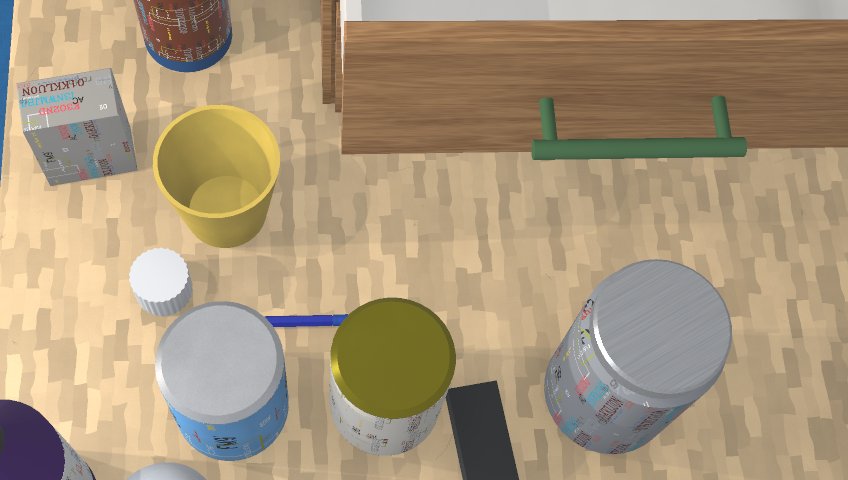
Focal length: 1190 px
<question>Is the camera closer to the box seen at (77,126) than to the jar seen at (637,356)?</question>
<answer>No</answer>
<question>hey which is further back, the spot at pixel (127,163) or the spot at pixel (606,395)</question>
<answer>spot at pixel (127,163)</answer>
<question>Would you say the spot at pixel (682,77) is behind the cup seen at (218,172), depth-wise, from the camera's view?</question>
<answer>No</answer>
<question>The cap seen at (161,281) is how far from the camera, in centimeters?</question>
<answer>78.6</answer>
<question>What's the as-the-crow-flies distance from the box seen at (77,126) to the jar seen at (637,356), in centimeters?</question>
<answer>38.5</answer>
